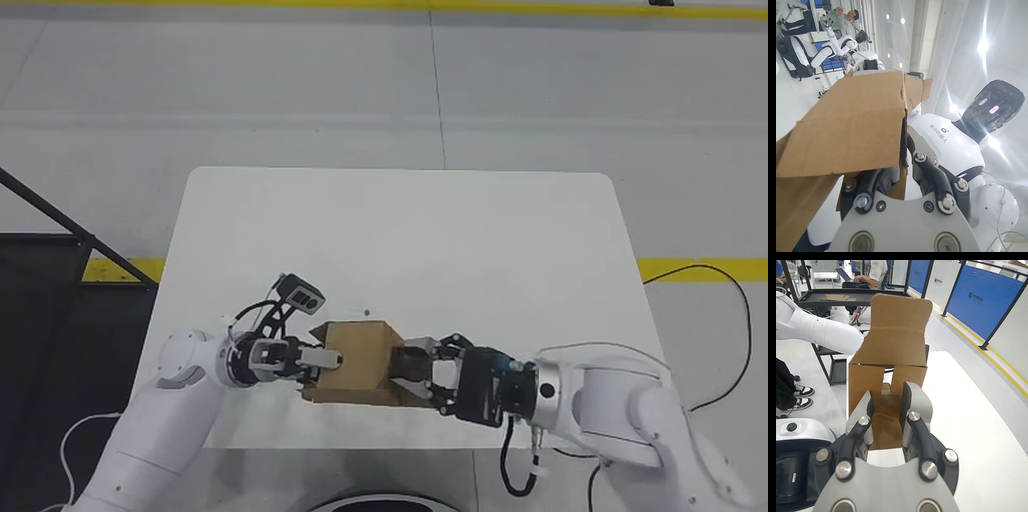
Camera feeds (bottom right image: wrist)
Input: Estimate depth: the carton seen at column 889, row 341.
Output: About 9.7 cm.
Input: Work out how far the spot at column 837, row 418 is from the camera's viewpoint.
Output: Somewhere near 84.1 cm.
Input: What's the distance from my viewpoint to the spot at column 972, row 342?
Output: Somewhere near 218.5 cm.
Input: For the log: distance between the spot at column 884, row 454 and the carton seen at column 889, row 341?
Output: Around 33.4 cm.
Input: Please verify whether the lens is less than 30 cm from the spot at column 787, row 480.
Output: no
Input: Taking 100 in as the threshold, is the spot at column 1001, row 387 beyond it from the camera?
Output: no
